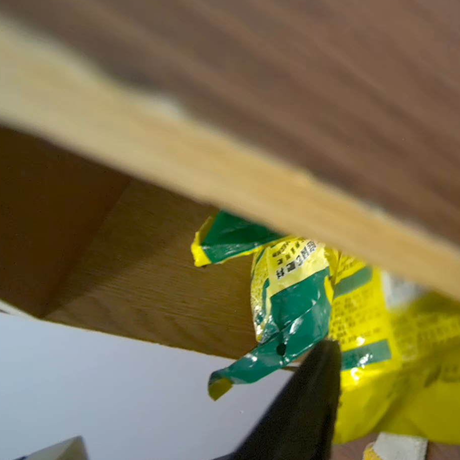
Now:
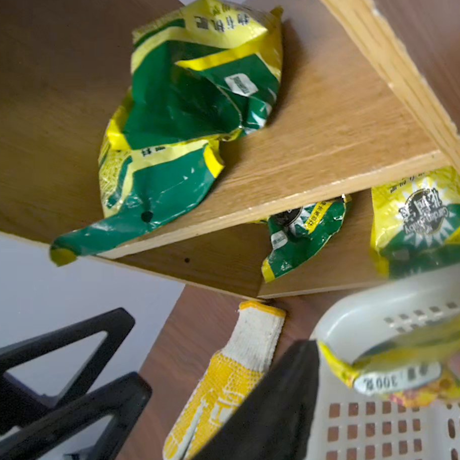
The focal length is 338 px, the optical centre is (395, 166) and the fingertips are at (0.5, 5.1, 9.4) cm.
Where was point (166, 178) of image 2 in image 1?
[298, 301]
